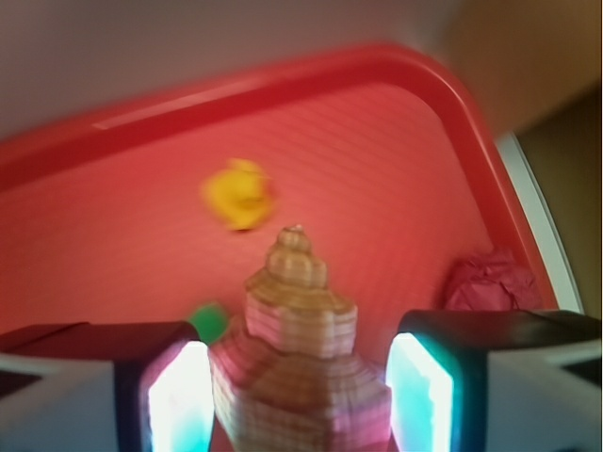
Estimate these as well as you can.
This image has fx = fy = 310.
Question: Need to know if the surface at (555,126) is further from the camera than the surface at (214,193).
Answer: yes

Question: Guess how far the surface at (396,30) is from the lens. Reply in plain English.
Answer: It's about 171 millimetres away.

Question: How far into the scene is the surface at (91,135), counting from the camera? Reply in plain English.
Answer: Approximately 153 millimetres.

